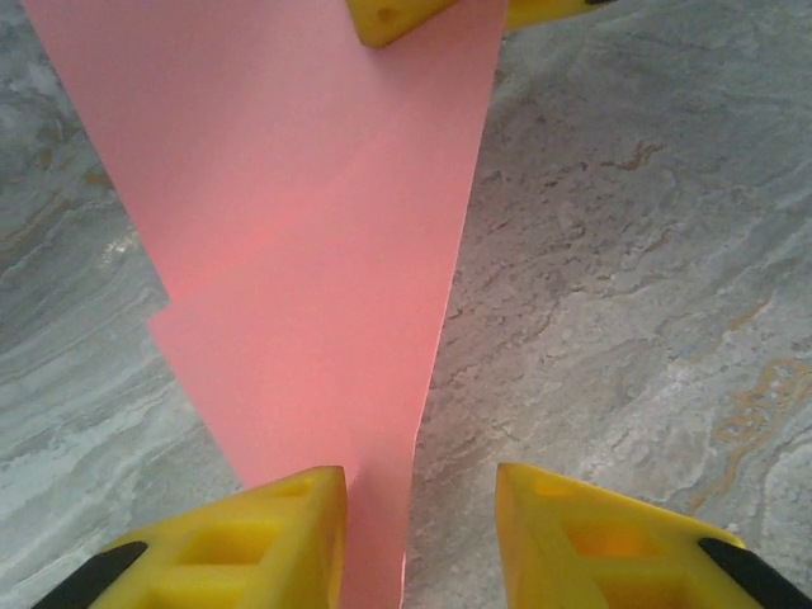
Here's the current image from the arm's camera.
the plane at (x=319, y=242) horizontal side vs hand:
Left.
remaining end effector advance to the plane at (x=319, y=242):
4.5 cm.
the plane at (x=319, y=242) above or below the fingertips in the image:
Above.
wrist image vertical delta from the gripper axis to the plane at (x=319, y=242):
Up 3.4 cm.
